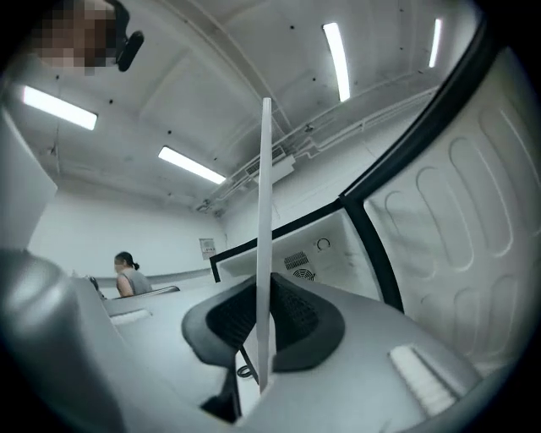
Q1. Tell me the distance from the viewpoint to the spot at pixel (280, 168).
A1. 262.7 centimetres

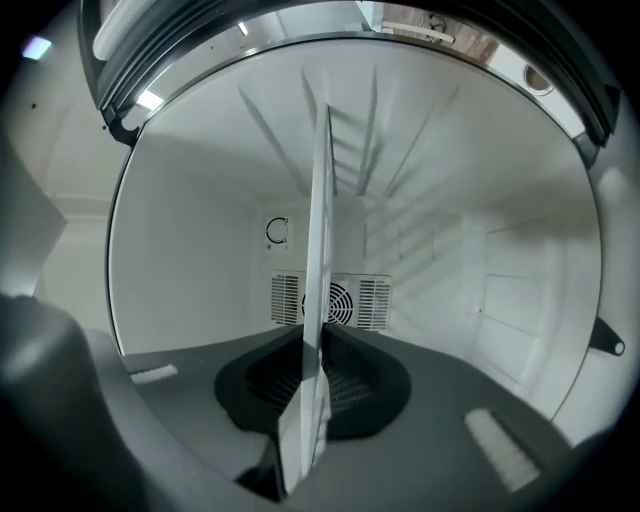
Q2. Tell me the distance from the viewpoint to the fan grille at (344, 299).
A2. 23.0 centimetres

